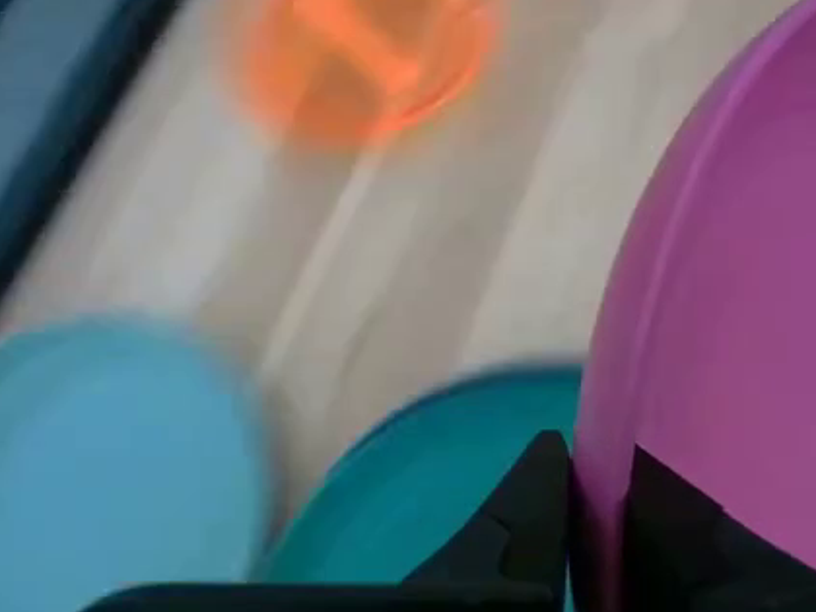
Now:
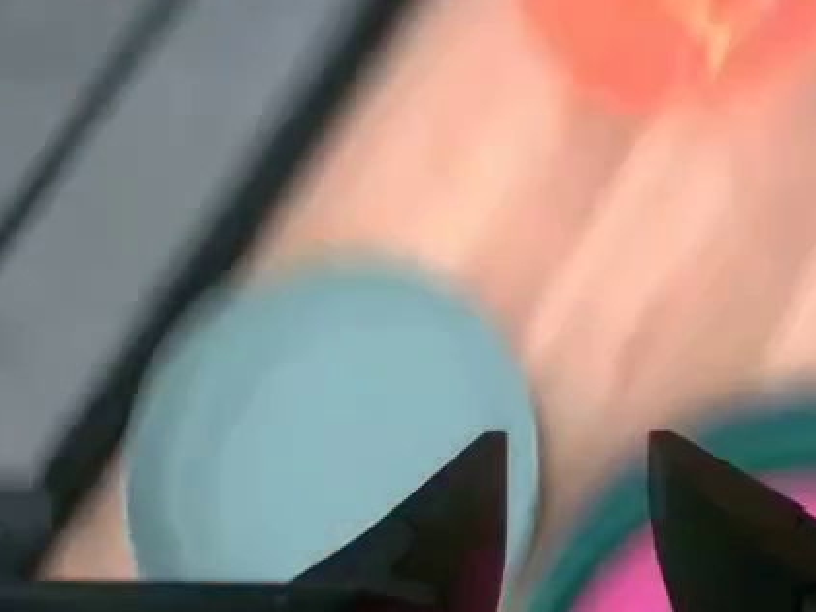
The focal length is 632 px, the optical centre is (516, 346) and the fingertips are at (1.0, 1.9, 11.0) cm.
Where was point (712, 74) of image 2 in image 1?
[403, 108]
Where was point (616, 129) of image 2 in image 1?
[330, 166]
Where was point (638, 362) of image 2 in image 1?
[353, 362]
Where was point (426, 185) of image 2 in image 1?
[164, 233]
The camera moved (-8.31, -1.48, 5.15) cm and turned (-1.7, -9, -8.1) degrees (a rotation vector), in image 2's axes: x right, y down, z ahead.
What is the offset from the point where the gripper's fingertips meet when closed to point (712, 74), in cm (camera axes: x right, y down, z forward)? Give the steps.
In image 1: (403, 108)
Lens distortion: small
Without the rotation = (403, 108) rotated by (1.7, 9, 8.1) degrees = (538, 83)
Disparity in x = 538 − 712 = -174 px
Pixels from centre = 538 − 516 = 22 px
Depth = (focal length × move right − pixels from centre × move ahead) ÷ disparity = (632 × (-8.31) − 22 × 5.15) ÷ (-174) = (-5251.92 − 113.3) ÷ (-174) = -5365.22 ÷ (-174) = 30.8 cm
Right of the camera ≈ 9.6 cm
Down from the camera ≈ -13.4 cm
Offset = (right, down, depth) − fingertips = (9.6, -13.4, 30.8) − (1.0, 1.9, 11.0) = (8.6, -15.3, 19.8) cm
Between the fingers? no
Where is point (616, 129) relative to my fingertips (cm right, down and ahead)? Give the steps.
In image 1: (330, 166)
Lens distortion: small
Without the rotation = (330, 166) rotated by (1.7, 9, 8.1) degrees = (460, 134)
Disparity in x = 460 − 616 = -156 px
Pixels from centre = 460 − 516 = -56 px
Depth = (focal length × move right − pixels from centre × move ahead) ÷ disparity = (632 × (-8.31) − (-56) × 5.15) ÷ (-156) = (-5251.92 − (-288.4)) ÷ (-156) = -4963.52 ÷ (-156) = 31.8 cm
Right of the camera = (x − centre x) × depth ÷ focal length = (616 − 516) × 31.8 ÷ 632 = 5.0 cm
Down from the camera = (y − centre y) × depth ÷ focal length = (129 − 346) × 31.8 ÷ 632 = -10.9 cm
Offset = (right, down, depth) − fingertips = (5.0, -10.9, 31.8) − (1.0, 1.9, 11.0) = (4.0, -12.8, 20.8) cm
Between the fingers? no
